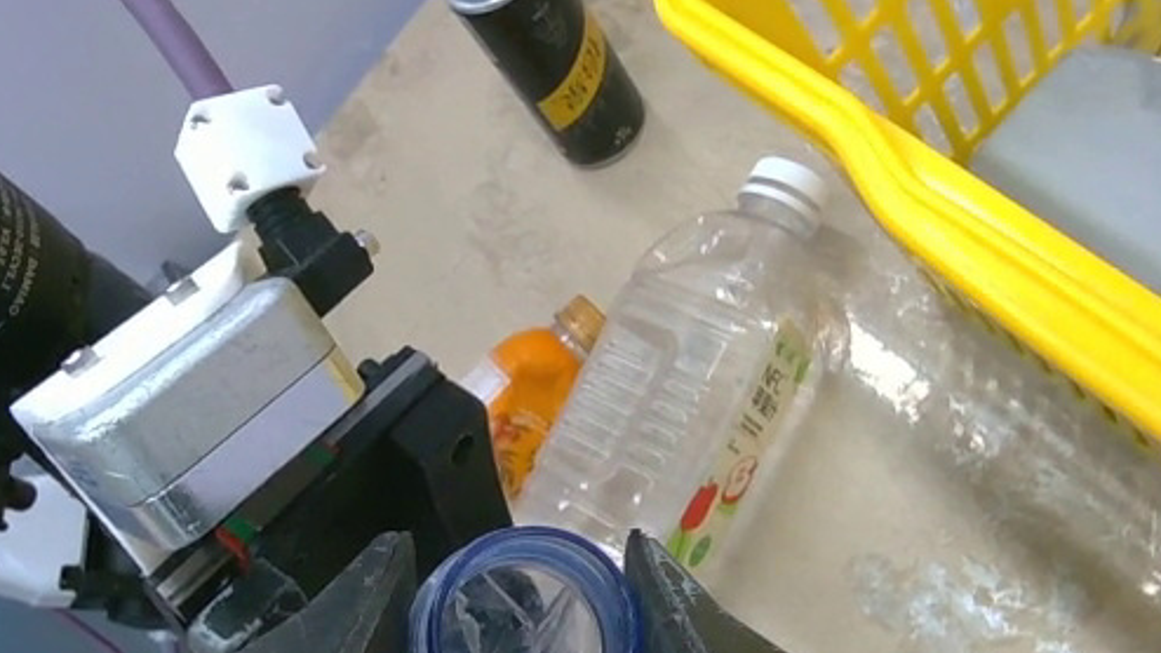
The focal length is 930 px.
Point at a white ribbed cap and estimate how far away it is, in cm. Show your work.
Position in the image: (786, 179)
Edge pixels: (753, 171), (825, 199)
Apparent size = sqrt((825 - 753)^2 + (199 - 171)^2) = 77 px
Real size ≈ 3.6 cm
Depth = focal length * real size / apparent size = 930 * 3.6 / 77 = 43.5 cm
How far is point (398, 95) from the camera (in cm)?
66.5
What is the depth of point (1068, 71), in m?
0.322
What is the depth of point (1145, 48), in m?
0.359
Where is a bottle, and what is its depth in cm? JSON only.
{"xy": [692, 395], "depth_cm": 40.6}
